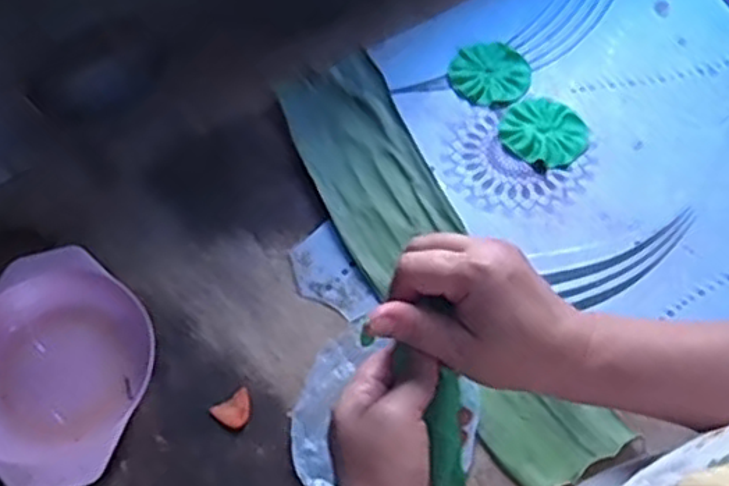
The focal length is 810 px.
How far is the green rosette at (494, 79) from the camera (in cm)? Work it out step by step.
Opposite edges: (445, 76), (532, 76)
Real size ≈ 8.0 cm
Size in pixels = 532 - 445 = 87 px
Distance from the camera = focal length * real size / size in pixels = 810 * 8.0 / 87 = 74.5 cm
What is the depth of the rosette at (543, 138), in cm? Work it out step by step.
Opposite edges: (497, 133), (590, 133)
Real size ≈ 8.2 cm
Size in pixels = 590 - 497 = 93 px
Distance from the camera = focal length * real size / size in pixels = 810 * 8.2 / 93 = 71.4 cm
